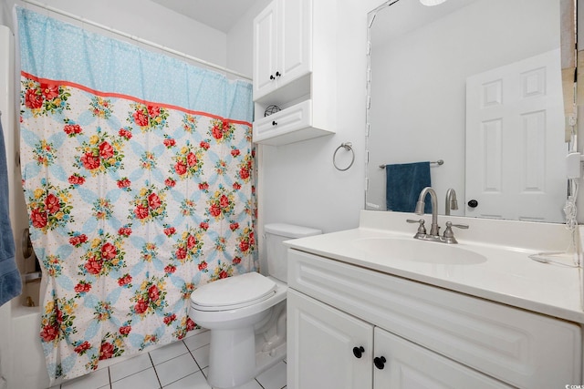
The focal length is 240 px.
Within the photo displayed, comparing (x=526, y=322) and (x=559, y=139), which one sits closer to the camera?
(x=526, y=322)

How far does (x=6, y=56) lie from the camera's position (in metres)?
1.10

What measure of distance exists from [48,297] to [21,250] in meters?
0.32

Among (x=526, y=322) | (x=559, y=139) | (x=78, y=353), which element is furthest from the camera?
(x=78, y=353)

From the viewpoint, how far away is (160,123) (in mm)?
1486

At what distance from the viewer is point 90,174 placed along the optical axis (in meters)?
1.28

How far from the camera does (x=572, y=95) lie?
28.9 inches

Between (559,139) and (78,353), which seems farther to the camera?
(78,353)

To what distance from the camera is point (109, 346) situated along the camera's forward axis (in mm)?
1348

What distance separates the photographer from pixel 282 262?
60.3 inches

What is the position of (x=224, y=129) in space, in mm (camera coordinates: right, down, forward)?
(-501, -478, 1737)

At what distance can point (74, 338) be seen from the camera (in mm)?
1229

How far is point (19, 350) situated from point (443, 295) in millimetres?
1835

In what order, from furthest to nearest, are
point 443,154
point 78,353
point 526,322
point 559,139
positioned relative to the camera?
point 78,353, point 443,154, point 559,139, point 526,322

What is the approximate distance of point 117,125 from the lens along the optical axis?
1.35m

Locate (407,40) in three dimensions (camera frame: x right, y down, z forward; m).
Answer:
(0.55, -0.74, 1.13)

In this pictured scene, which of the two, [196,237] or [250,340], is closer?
[250,340]

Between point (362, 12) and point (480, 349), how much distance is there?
60.4 inches

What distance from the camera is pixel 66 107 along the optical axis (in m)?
1.22

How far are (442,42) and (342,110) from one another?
530 mm

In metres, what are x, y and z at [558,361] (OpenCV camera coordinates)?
(0.48, 0.30, 0.42)

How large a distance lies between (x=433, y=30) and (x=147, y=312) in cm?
214

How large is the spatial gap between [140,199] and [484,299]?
1625 mm
